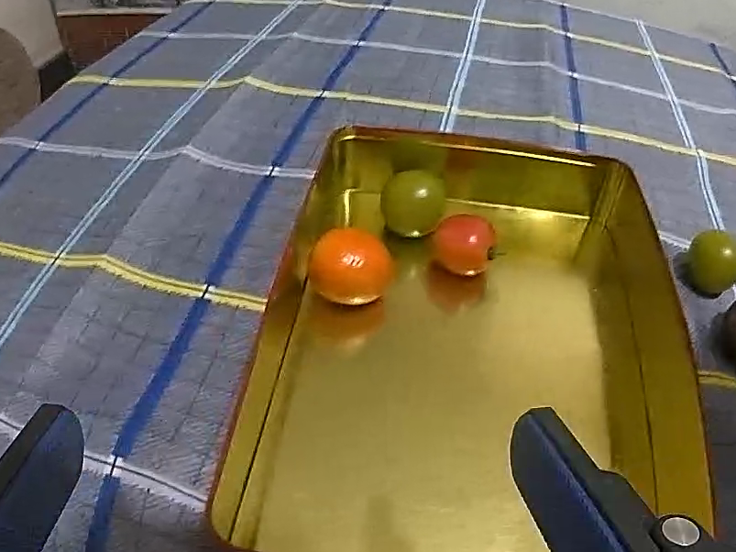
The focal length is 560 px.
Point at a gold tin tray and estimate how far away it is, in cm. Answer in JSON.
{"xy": [476, 457], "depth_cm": 21.7}
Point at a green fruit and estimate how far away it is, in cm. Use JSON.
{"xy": [413, 202], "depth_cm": 29.5}
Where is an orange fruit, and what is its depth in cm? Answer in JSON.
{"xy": [350, 265], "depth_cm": 26.1}
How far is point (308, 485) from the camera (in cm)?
21.4
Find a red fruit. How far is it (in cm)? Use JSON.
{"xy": [464, 244], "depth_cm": 27.5}
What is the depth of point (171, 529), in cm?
20.1
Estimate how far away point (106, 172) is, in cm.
38.2
